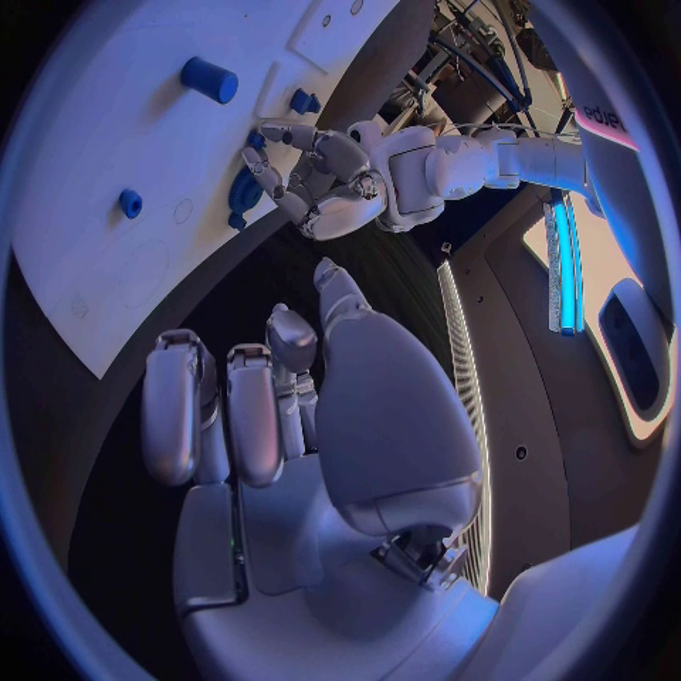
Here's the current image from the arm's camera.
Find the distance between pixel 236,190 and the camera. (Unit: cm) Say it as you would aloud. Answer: nineteen centimetres
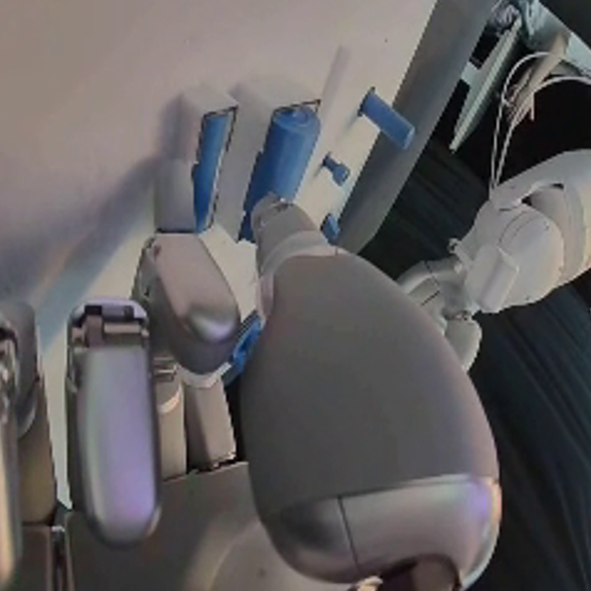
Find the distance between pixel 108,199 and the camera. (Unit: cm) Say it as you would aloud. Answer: eleven centimetres
